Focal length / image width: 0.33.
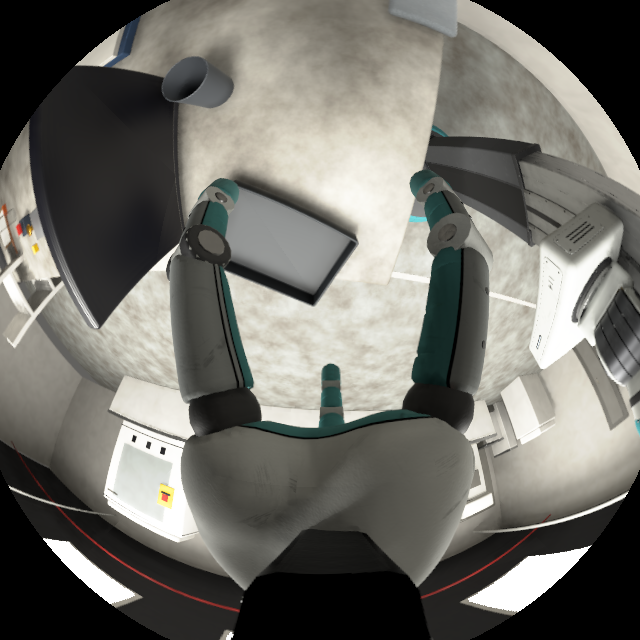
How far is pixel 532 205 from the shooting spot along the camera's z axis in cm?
29.0

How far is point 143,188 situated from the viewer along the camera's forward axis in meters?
0.24

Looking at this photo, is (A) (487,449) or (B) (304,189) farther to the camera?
(A) (487,449)

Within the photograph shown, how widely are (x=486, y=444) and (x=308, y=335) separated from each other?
186.04 inches

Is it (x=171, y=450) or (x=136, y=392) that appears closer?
(x=171, y=450)

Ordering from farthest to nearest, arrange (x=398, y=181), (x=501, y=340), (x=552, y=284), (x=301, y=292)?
1. (x=501, y=340)
2. (x=301, y=292)
3. (x=398, y=181)
4. (x=552, y=284)

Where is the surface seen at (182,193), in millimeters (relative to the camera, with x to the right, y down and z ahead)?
(-342, -314, 386)

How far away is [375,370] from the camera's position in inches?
95.88

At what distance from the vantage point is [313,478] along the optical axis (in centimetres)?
3.1

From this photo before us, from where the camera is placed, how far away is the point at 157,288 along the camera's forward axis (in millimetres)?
1599

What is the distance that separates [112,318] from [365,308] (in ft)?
10.34

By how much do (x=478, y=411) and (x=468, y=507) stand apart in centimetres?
200.2

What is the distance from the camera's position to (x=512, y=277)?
1.45 metres

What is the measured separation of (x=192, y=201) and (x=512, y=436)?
21.022 feet

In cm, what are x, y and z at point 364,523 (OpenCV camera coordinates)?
(0.7, 3.2, 2.2)

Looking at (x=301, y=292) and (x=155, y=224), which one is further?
(x=301, y=292)

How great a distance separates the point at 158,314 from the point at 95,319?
2.14 meters

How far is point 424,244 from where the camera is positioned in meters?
1.34

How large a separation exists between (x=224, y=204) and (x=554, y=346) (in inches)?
20.72

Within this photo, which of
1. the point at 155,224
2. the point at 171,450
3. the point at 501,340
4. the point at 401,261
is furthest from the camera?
the point at 171,450

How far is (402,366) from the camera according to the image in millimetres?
2391

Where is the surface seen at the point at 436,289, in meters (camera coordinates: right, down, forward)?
(0.031, -0.008, 0.050)

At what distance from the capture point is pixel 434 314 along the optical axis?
4.8cm
